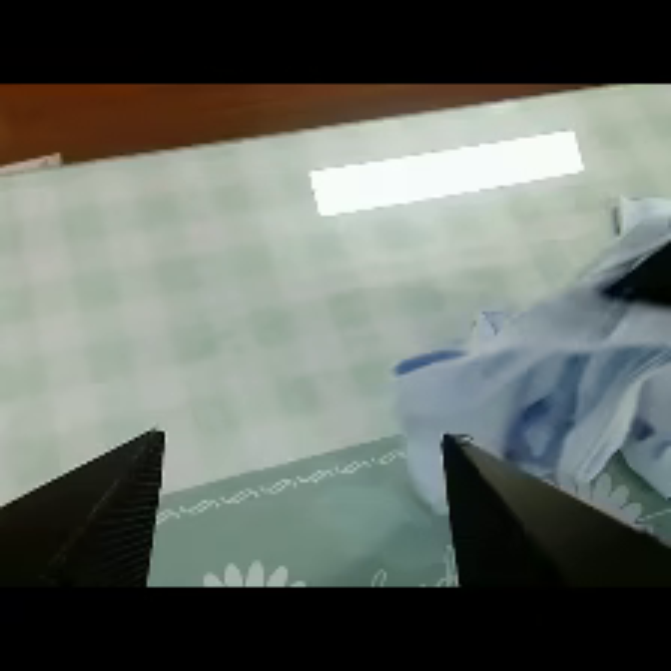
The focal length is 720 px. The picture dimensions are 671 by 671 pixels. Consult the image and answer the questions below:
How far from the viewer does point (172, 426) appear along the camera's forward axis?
638 mm

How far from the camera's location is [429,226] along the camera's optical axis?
77.7 cm

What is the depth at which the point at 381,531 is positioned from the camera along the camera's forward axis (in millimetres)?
618

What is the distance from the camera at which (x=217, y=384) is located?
661mm

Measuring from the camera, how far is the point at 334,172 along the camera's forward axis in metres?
0.795

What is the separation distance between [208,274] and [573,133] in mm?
483

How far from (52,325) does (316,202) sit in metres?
0.299

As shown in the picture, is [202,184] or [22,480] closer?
[22,480]

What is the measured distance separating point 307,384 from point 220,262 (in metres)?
0.157

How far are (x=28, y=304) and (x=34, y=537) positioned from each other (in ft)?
2.111

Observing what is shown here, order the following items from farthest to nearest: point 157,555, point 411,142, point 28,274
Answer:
1. point 411,142
2. point 28,274
3. point 157,555

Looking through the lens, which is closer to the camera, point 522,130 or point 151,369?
point 151,369

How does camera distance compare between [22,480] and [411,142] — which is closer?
[22,480]

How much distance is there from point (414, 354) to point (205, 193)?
27.9 cm

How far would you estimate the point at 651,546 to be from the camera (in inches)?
3.18

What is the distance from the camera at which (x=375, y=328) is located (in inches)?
27.94

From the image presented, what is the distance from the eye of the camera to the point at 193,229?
73.7cm

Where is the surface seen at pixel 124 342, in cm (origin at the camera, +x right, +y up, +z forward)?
(-17.5, 0.4, 66.9)

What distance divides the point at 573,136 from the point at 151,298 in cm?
54.1

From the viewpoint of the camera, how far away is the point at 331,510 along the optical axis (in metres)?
0.621

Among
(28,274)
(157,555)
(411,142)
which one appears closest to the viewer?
(157,555)

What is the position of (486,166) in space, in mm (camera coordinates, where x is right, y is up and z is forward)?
(200, 208, 827)

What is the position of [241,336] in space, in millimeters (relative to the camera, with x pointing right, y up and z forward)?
(-68, 10, 686)
